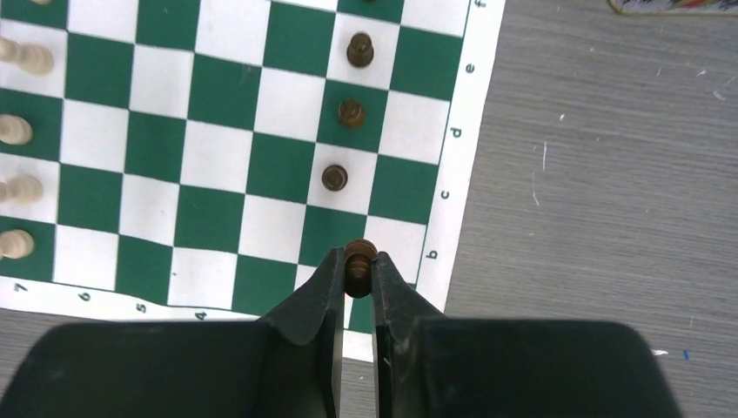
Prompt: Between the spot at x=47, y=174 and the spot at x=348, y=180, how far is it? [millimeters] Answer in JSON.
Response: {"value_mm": 177}

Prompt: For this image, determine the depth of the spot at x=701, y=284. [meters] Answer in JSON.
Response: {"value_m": 0.240}

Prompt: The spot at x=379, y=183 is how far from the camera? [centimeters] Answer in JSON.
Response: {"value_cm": 22.5}

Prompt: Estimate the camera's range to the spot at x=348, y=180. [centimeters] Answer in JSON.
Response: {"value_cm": 22.5}

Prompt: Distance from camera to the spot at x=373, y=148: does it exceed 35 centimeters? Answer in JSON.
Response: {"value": false}

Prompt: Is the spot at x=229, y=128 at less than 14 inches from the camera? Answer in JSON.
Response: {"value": true}

